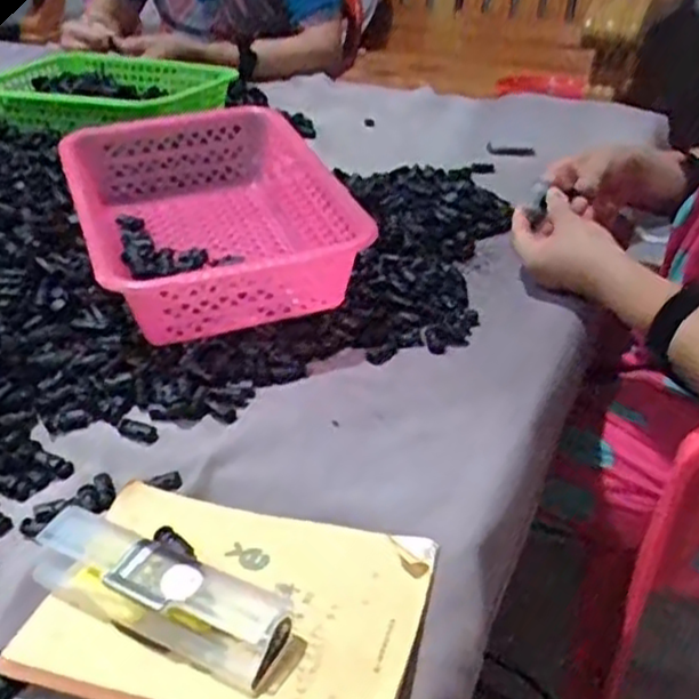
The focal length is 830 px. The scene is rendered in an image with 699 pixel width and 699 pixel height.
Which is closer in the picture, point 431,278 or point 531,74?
point 431,278

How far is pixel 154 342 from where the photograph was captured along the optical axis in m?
0.643

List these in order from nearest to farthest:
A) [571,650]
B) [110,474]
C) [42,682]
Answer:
[42,682] → [110,474] → [571,650]

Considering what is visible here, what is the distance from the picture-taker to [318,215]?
2.401 ft

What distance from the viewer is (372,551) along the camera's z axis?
19.45 inches

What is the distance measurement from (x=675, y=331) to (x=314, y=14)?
0.870 metres

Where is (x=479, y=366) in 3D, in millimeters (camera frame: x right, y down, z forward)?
(101, 13, 644)

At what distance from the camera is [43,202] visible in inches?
29.65

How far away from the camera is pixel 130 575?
44.6 centimetres

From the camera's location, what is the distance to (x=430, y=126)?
1.167 m

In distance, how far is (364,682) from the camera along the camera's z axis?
0.426 metres

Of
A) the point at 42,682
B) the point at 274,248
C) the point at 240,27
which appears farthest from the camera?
the point at 240,27

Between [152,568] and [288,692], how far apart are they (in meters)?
0.098

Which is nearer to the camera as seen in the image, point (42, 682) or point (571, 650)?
point (42, 682)

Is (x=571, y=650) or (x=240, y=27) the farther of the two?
(x=240, y=27)

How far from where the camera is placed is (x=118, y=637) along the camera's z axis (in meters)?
0.451

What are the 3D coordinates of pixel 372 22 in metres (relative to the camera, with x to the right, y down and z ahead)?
(0.061, -0.844, 2.145)

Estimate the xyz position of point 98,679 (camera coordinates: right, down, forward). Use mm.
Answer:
(-132, 173, 436)

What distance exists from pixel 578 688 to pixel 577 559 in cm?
19.5

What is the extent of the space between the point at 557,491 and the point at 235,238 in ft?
1.258

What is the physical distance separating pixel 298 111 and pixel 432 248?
18.84 inches

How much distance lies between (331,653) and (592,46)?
4.880ft

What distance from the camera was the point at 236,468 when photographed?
1.833 feet
